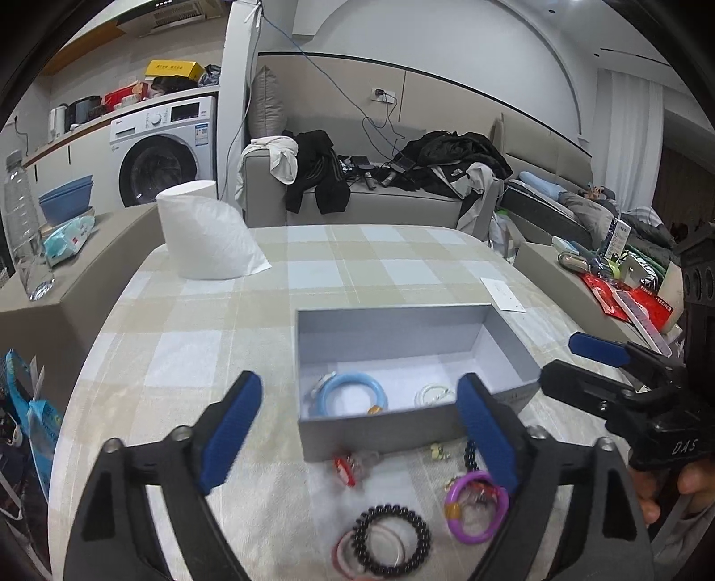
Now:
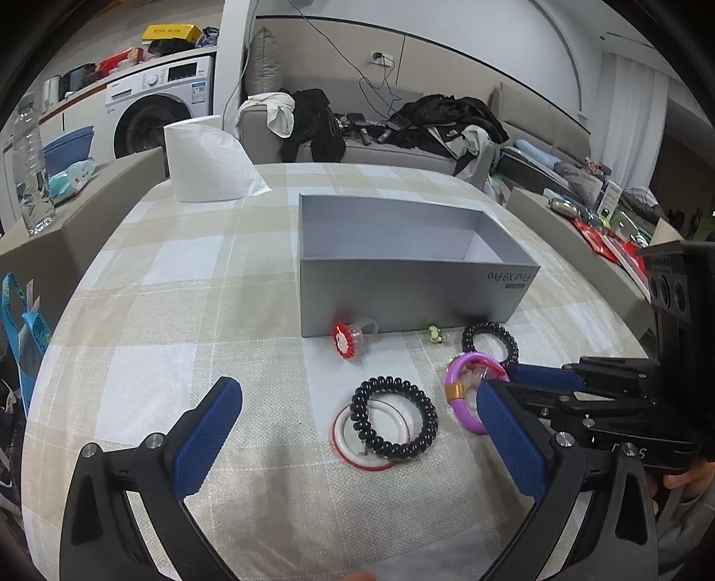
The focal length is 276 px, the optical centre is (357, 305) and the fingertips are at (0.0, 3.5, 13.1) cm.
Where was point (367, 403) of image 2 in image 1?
[366, 532]
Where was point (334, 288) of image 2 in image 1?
[333, 433]
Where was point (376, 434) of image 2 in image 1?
[373, 561]
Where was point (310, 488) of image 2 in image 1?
out of view
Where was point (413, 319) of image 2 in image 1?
[414, 440]
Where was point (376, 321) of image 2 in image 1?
[376, 451]
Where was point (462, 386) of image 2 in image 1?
[459, 507]
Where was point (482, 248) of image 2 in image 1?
[488, 343]
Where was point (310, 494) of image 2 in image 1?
out of view
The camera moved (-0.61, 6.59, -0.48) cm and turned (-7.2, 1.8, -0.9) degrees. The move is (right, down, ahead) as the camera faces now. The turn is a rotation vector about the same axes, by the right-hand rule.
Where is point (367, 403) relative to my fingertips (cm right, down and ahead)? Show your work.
Same point in image 1: (366, 532)
Lens distortion: too large to triangulate
Estimated depth ≈ 15.2 cm
Right of the camera ≈ 0.6 cm
Down from the camera ≈ 5.7 cm
Offset = (right, down, depth) - fingertips = (0.6, 5.7, 15.2) - (0.0, 3.5, 13.1) = (0.6, 2.2, 2.1) cm
Is that point where the fingertips would close? no
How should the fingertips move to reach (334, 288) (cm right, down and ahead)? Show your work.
Same point in image 1: (333, 433)
Lens distortion: too large to triangulate
Estimated depth ≈ 15.9 cm
Right of the camera = (x - centre x) × depth / focal length = (334 - 357) × 15.9 / 276 = -1.3 cm
Down from the camera = (y - centre y) × depth / focal length = (288 - 305) × 15.9 / 276 = -1.0 cm
Offset = (right, down, depth) - fingertips = (-1.3, -1.0, 15.9) - (0.0, 3.5, 13.1) = (-1.3, -4.5, 2.8) cm
Is that point where the fingertips would close? no
